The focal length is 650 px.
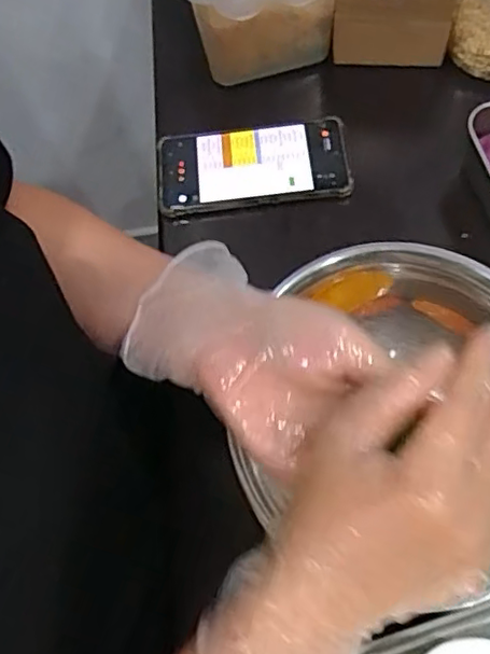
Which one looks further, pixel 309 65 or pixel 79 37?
pixel 79 37

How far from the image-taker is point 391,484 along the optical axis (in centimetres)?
26.8

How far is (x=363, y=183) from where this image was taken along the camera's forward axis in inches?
26.13

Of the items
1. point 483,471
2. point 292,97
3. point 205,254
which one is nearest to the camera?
point 483,471

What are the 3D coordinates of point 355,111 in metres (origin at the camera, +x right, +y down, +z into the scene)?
(0.111, -0.215, 0.617)

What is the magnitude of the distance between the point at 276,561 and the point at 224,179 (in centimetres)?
33.6

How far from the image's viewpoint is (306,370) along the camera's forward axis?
317 millimetres

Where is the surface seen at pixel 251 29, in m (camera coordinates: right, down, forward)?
(0.005, -0.250, 0.514)

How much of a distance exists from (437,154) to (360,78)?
110mm

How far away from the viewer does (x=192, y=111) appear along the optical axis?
2.250 feet

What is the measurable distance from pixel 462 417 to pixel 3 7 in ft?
2.612

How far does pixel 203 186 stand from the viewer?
1.761 feet

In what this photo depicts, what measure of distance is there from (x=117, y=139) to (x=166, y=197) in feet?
1.905

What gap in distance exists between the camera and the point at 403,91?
23.31 inches

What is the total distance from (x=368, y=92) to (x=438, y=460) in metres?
0.440

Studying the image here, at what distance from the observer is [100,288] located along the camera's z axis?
36.5 centimetres

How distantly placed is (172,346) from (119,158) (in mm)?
839

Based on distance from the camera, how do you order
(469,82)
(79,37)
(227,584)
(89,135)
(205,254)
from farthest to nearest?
(89,135)
(79,37)
(469,82)
(205,254)
(227,584)

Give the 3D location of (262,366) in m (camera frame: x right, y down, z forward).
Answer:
(0.009, 0.018, 0.322)

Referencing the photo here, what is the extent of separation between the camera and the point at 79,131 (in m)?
1.067

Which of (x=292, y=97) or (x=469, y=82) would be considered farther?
(x=292, y=97)

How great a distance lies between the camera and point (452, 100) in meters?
0.581

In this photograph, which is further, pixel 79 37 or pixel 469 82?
pixel 79 37
